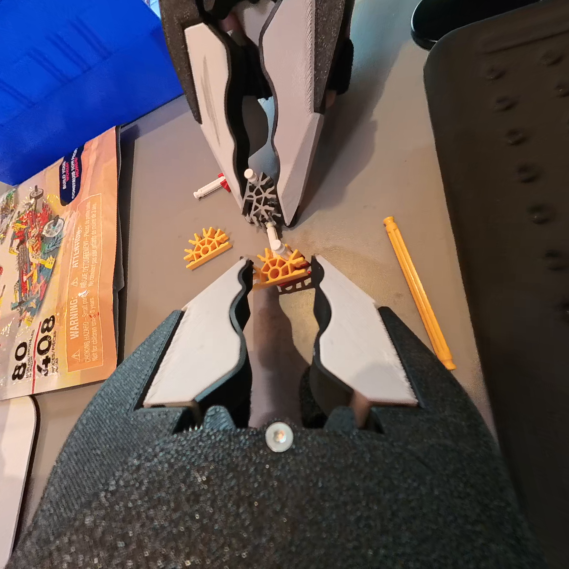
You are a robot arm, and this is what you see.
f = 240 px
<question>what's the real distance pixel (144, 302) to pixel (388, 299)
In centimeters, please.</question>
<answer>around 17.8 centimeters</answer>
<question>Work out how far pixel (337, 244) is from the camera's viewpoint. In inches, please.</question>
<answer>around 6.0 inches</answer>
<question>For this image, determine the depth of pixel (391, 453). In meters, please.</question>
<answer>around 0.049 meters</answer>
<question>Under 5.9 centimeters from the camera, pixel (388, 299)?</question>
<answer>no</answer>
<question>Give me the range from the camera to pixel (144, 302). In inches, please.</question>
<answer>around 7.4 inches</answer>
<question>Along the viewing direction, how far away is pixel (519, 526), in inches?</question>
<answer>around 1.7 inches</answer>
